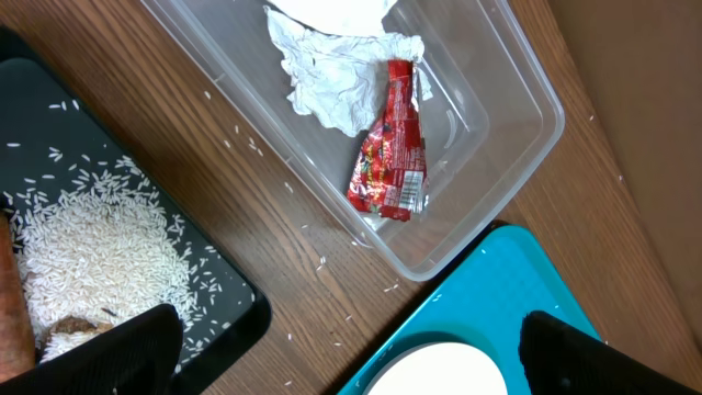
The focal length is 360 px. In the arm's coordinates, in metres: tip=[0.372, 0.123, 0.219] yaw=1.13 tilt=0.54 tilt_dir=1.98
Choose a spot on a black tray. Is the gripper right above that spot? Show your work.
Black tray: pixel (40, 126)
Spot straight below the gripper: (253, 222)
Gap right in the picture ~ -0.145 m
Gap up in the picture ~ 0.072 m
Picture right, in the arm's axes = (cos(yaw), sin(yaw)) = (cos(1.13), sin(1.13)) = (0.427, 0.904)
Picture up, in the arm's axes = (-sin(yaw), cos(yaw)) = (-0.904, 0.427)
Move = gap right * picture right + gap up * picture up = -0.145 * (0.427, 0.904) + 0.072 * (-0.904, 0.427) = (-0.127, -0.100) m
Target = tip + move = (0.372, 0.123) + (-0.127, -0.100) = (0.245, 0.023) m
Distance to move = sqrt((-0.127)**2 + (-0.100)**2) = 0.162 m
Lined up (within 0.02 m)? 0.162 >= 0.02, so no
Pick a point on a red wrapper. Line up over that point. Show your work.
Red wrapper: pixel (388, 179)
Spot straight below the gripper: (253, 222)
Gap right in the picture ~ 0.112 m
Gap up in the picture ~ 0.039 m
Picture right, in the arm's axes = (cos(yaw), sin(yaw)) = (cos(1.13), sin(1.13)) = (0.427, 0.904)
Picture up, in the arm's axes = (-sin(yaw), cos(yaw)) = (-0.904, 0.427)
Move = gap right * picture right + gap up * picture up = 0.112 * (0.427, 0.904) + 0.039 * (-0.904, 0.427) = (0.013, 0.118) m
Target = tip + move = (0.372, 0.123) + (0.013, 0.118) = (0.385, 0.241) m
Distance to move = sqrt(0.013**2 + 0.118**2) = 0.119 m
Lined up already (within 0.02 m)? 0.119 >= 0.02, so no
